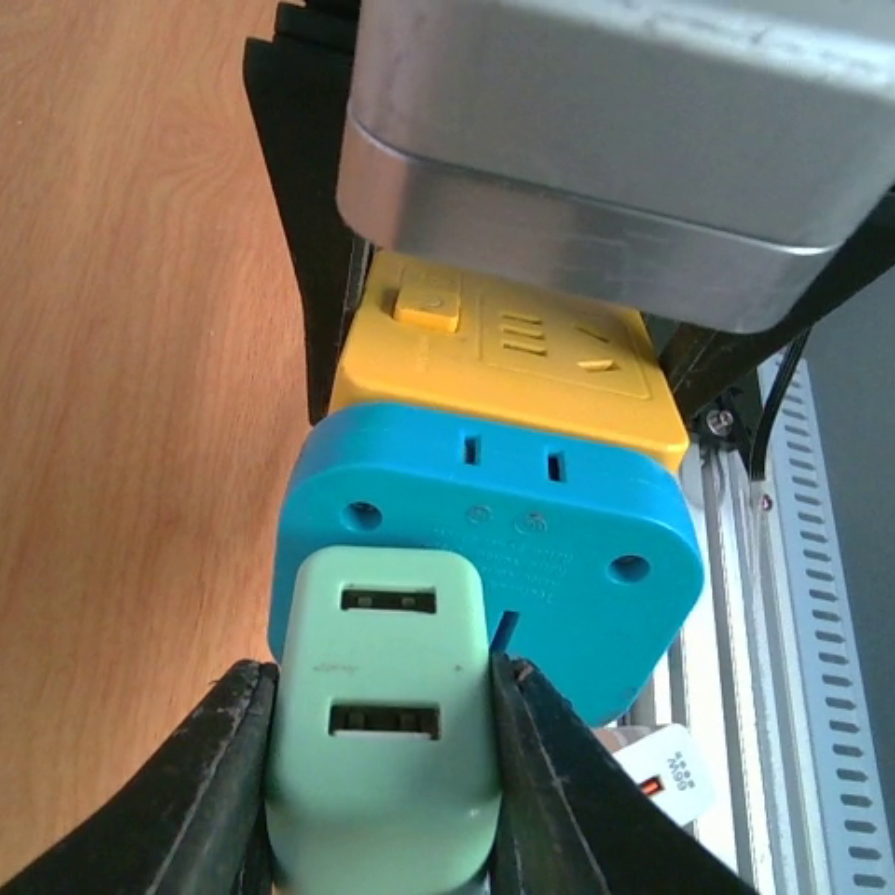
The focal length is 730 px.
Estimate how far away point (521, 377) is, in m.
0.124
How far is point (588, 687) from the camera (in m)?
0.123
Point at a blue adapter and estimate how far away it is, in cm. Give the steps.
Location: (573, 526)
Opposite edges: (279, 515), (693, 604)
Apparent size = √((693 - 279)² + (604 - 515)²) = 423 px
Actual size ≈ 6.4 cm
Distance = focal length · actual size / apparent size = 730 · 6.4 / 423 = 11.0 cm
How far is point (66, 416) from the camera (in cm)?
29.1
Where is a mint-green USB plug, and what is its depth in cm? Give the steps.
Location: (381, 800)
Opposite edges: (275, 720), (491, 720)
Apparent size = 491 - 275 = 216 px
Actual size ≈ 2.4 cm
Distance = focal length · actual size / apparent size = 730 · 2.4 / 216 = 8.1 cm
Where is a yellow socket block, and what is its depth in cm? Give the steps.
Location: (452, 340)
Opposite edges: (351, 330), (665, 385)
Apparent size = √((665 - 351)² + (385 - 330)²) = 319 px
Actual size ≈ 5.7 cm
Distance = focal length · actual size / apparent size = 730 · 5.7 / 319 = 13.0 cm
